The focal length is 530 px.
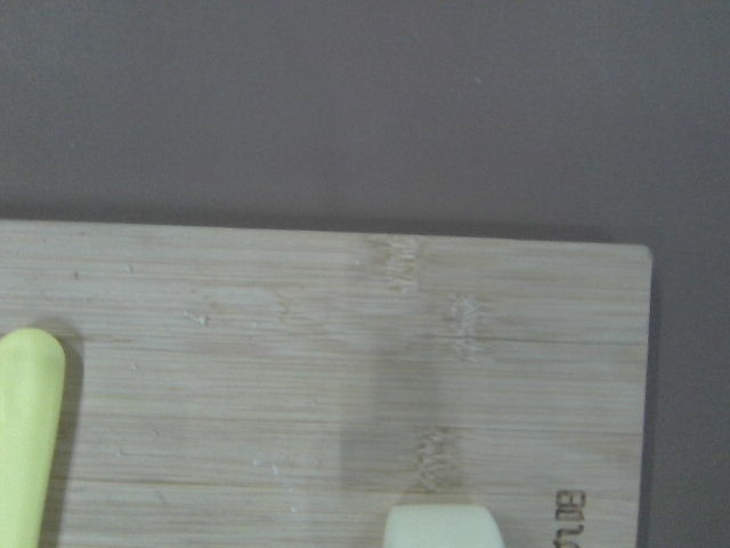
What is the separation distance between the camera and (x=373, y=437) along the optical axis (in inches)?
6.94

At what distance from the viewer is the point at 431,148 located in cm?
19.2

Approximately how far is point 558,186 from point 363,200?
2.80 inches

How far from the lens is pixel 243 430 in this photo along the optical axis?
175mm

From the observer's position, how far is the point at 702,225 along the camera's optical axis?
19.4 cm

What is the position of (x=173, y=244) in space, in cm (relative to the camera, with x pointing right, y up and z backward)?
(-6.3, 1.1, -17.4)

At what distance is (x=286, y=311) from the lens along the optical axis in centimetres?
17.5

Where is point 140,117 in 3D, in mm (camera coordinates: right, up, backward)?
(-81, 58, -191)

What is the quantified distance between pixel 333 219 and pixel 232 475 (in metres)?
0.09

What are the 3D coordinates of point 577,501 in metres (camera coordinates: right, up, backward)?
(0.072, -0.076, -0.179)

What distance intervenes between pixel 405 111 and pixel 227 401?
11.9 cm

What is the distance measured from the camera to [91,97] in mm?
190

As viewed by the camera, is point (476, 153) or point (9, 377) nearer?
point (9, 377)

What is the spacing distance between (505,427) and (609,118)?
11.7 cm

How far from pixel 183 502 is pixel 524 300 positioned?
131mm

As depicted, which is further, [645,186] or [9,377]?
[645,186]

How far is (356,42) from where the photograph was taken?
0.19 m

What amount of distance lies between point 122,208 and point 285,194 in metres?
0.06

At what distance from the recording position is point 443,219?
19.3 cm

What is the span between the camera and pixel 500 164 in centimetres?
19.3
